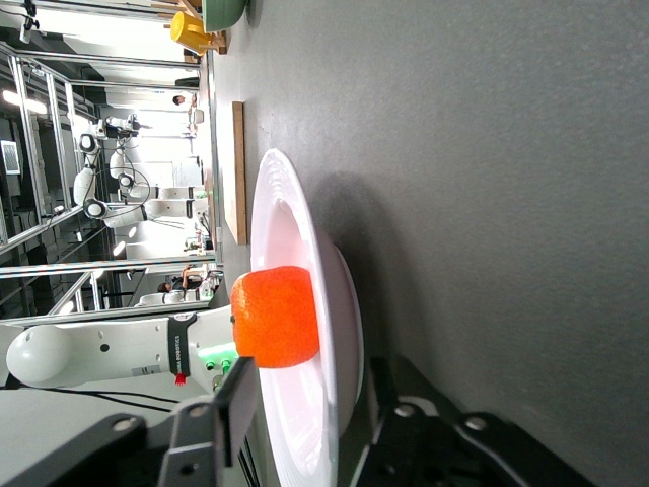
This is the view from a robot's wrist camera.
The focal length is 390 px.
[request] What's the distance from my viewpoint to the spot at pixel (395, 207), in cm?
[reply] roughly 16.1 centimeters
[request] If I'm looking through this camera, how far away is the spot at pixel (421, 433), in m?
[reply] roughly 0.106 meters
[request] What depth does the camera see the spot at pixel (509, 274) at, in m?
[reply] roughly 0.104 meters
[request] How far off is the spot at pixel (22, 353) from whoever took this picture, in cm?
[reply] roughly 64.8 centimeters
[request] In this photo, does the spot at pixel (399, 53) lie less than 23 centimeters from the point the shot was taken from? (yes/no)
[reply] yes
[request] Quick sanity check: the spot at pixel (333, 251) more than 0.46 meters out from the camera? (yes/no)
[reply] no
